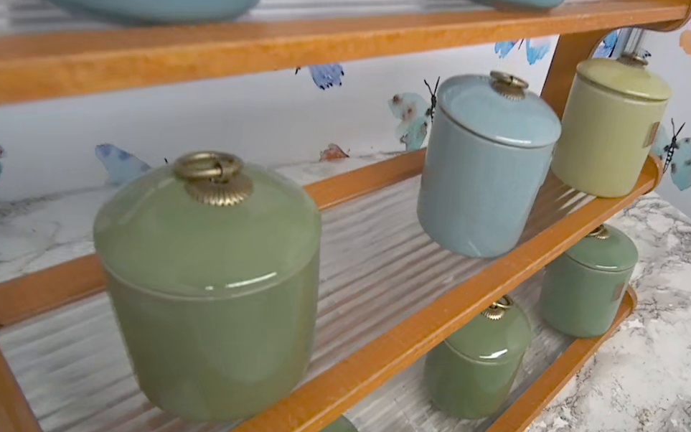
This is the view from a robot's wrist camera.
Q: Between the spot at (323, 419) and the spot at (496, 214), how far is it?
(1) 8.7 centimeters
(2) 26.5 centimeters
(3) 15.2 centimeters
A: (3) 15.2 centimeters
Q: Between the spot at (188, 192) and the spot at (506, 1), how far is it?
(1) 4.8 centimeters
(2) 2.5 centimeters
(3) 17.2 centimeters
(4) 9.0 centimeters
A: (3) 17.2 centimeters
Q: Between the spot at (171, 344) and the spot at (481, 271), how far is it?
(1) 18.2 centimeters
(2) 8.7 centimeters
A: (1) 18.2 centimeters
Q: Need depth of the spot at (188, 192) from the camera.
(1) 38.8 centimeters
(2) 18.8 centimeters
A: (2) 18.8 centimeters
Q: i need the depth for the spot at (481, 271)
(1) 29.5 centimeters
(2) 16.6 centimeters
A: (1) 29.5 centimeters
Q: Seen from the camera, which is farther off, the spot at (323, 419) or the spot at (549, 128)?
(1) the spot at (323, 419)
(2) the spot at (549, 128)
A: (2) the spot at (549, 128)
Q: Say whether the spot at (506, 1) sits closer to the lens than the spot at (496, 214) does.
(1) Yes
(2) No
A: (1) Yes
